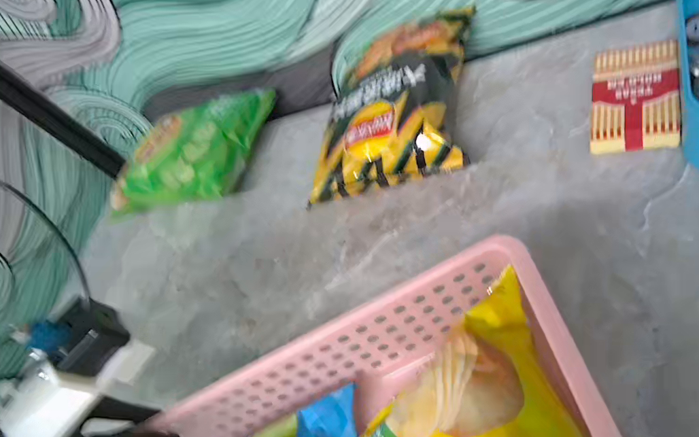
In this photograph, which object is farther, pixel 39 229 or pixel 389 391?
pixel 39 229

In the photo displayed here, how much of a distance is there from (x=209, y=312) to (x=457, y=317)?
294 millimetres

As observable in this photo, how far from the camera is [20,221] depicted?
74.7 centimetres

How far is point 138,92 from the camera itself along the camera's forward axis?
0.730m

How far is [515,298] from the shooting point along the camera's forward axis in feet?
0.849

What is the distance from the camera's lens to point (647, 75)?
0.360 m

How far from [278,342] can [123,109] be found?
1.651 ft

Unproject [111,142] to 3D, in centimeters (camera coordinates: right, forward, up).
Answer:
(-39.1, 83.2, 11.6)

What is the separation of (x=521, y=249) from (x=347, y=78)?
1.088ft

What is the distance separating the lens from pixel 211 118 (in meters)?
0.637

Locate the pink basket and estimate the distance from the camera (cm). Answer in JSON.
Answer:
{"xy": [379, 338], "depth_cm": 33.4}

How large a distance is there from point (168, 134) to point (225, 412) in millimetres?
415

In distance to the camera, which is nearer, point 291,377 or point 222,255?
point 291,377

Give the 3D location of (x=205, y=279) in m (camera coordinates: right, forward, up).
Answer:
(-0.162, 0.546, -0.067)

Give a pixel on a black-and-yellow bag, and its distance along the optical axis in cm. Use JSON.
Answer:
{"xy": [391, 119], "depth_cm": 43.9}

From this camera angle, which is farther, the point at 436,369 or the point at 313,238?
the point at 313,238

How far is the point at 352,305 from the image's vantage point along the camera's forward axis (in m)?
0.413

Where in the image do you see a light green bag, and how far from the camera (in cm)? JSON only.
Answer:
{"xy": [193, 153], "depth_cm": 60.9}

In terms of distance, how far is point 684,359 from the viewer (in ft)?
0.852

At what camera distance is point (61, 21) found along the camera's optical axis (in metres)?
0.656
